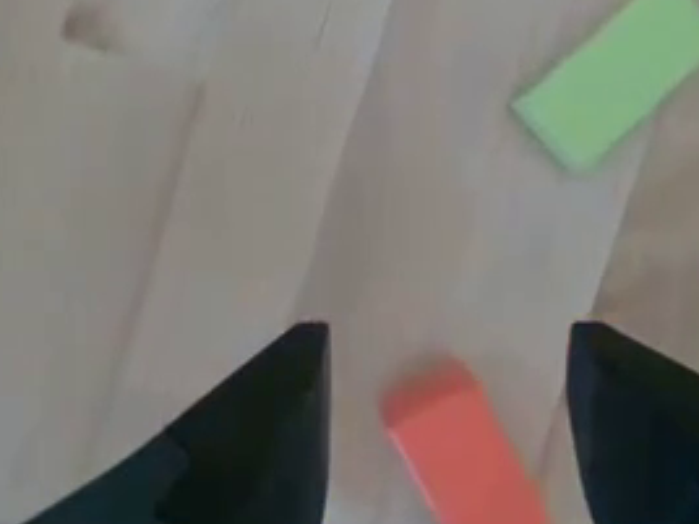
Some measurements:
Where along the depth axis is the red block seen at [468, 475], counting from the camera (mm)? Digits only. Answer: 253
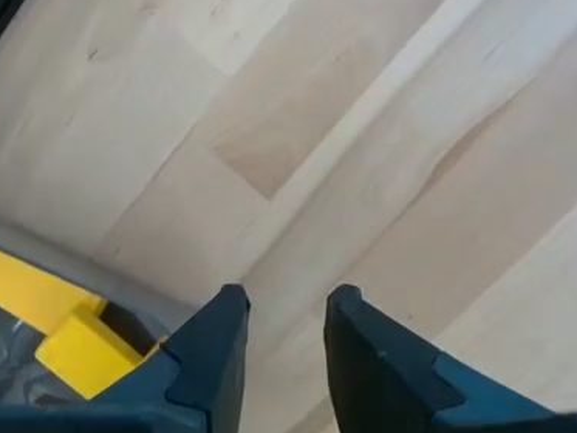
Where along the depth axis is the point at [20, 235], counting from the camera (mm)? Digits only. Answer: 233
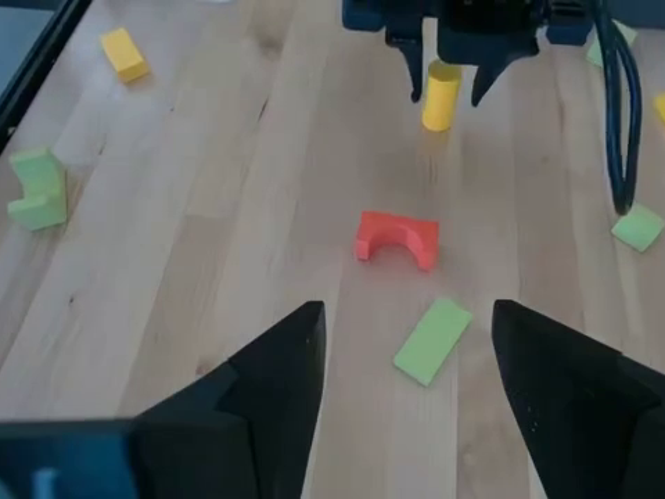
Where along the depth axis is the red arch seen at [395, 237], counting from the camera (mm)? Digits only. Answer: 357
